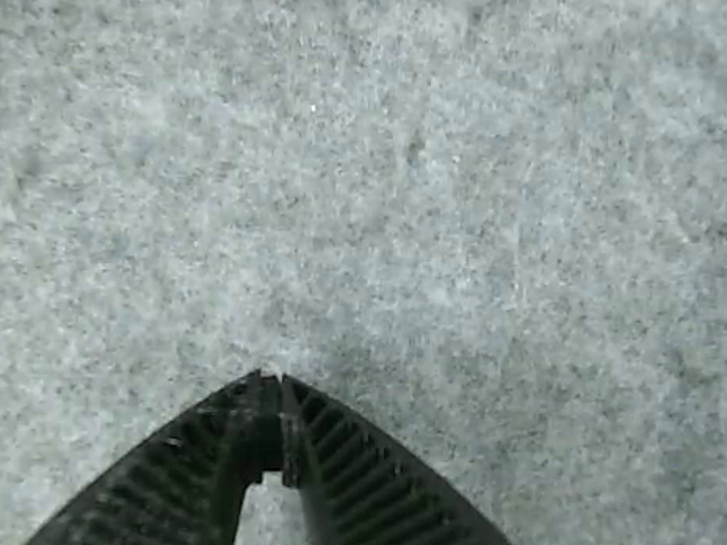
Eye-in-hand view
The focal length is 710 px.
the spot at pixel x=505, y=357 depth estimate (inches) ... 5.5
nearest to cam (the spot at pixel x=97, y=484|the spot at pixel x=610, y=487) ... spot at pixel x=97, y=484
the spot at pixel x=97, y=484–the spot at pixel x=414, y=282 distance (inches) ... 2.8
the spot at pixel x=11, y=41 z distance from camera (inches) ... 5.7
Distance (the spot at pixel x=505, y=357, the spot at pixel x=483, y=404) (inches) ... 0.4
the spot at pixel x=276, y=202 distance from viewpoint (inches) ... 5.6
